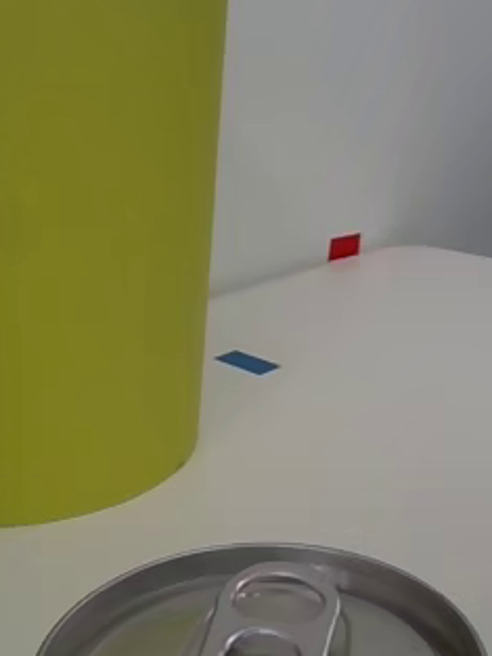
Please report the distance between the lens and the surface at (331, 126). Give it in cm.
Looks like 65.3 cm.

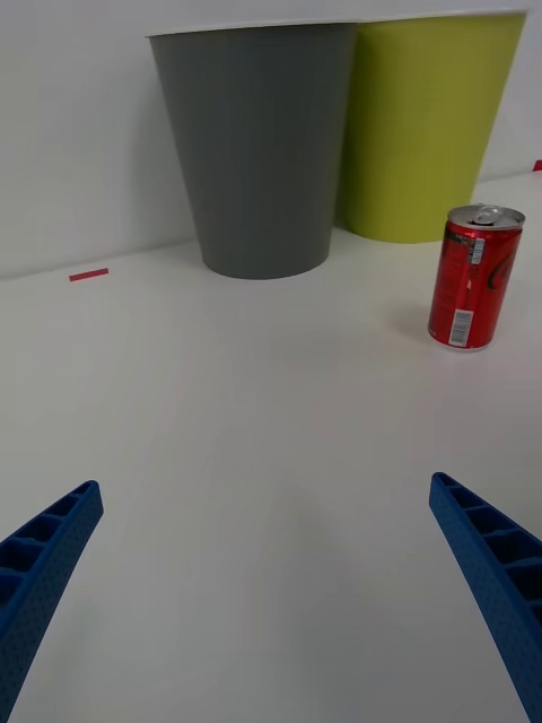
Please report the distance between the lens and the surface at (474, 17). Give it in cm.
Looks like 40.4 cm.

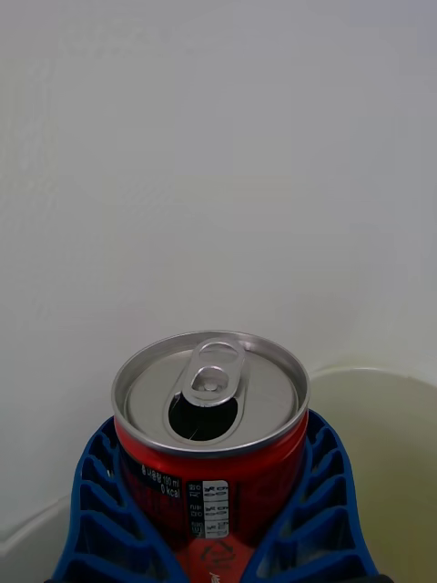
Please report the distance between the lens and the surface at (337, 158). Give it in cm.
Looks like 25.4 cm.

